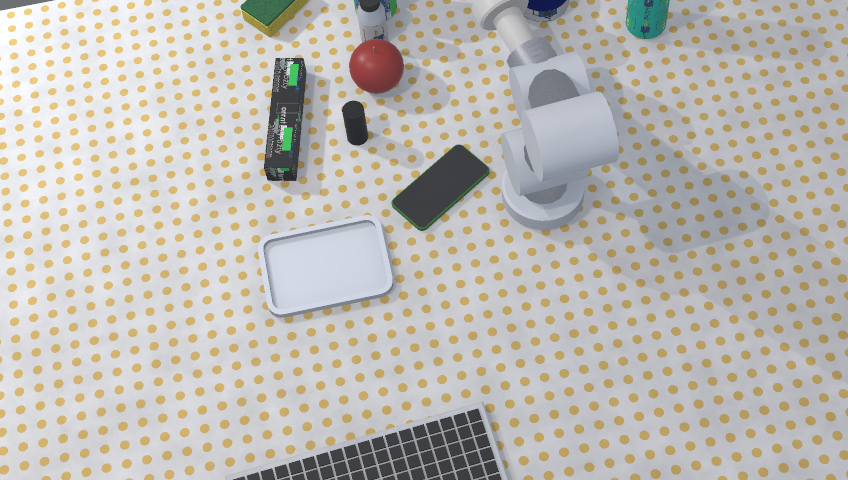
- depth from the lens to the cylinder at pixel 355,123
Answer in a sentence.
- Measured from the camera, the cylinder at pixel 355,123 is 2.10 m away.
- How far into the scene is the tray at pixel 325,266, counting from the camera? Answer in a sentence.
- Seen from the camera, the tray at pixel 325,266 lies at a depth of 2.06 m.
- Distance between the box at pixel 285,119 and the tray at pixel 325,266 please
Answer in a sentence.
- The box at pixel 285,119 and the tray at pixel 325,266 are 0.24 m apart.
